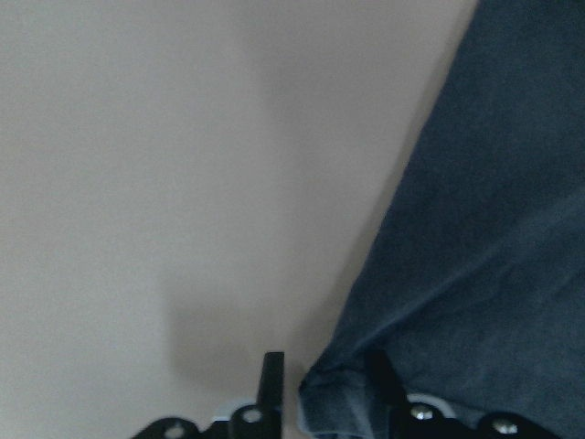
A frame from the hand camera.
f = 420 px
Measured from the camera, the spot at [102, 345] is 16.3 centimeters away.
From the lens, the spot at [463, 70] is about 16.8 centimeters away.
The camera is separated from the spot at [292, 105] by 16.9 centimeters.
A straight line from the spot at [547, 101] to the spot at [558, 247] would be 5.8 centimeters long.
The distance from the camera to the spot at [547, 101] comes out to 16.6 centimeters.
